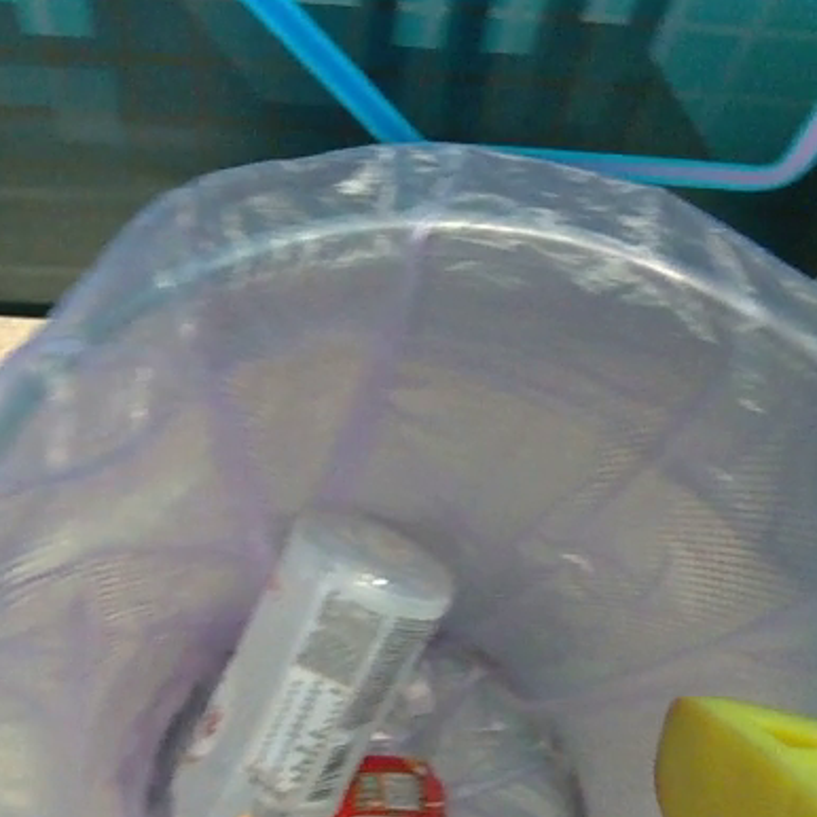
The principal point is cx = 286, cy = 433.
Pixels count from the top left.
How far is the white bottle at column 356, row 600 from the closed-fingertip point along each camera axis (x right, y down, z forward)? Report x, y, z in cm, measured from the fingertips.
(2.4, 2.6, 21.0)
